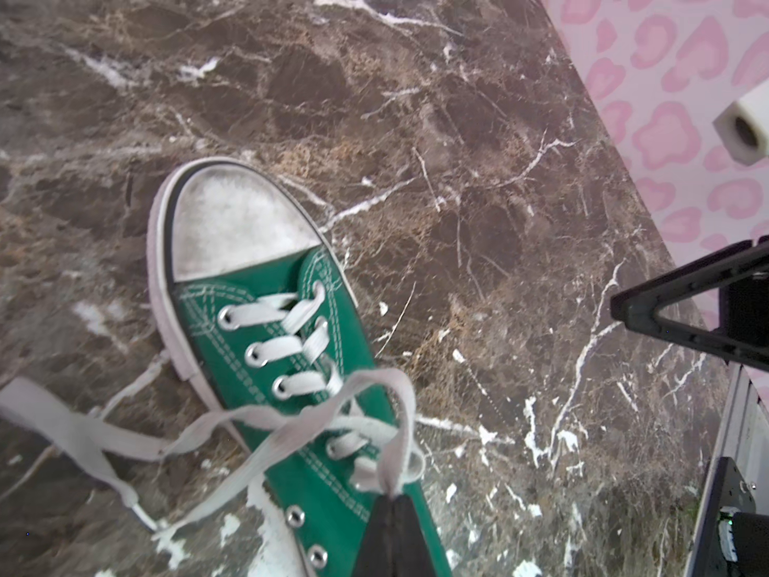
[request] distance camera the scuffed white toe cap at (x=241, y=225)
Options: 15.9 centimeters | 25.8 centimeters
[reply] 15.9 centimeters
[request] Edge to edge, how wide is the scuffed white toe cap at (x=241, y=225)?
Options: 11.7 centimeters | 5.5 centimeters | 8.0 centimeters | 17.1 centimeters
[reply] 5.5 centimeters
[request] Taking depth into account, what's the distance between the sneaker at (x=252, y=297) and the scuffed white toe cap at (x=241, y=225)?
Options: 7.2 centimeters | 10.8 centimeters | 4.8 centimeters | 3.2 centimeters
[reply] 3.2 centimeters
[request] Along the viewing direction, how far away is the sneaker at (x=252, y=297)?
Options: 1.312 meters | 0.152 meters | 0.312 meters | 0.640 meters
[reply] 0.152 meters
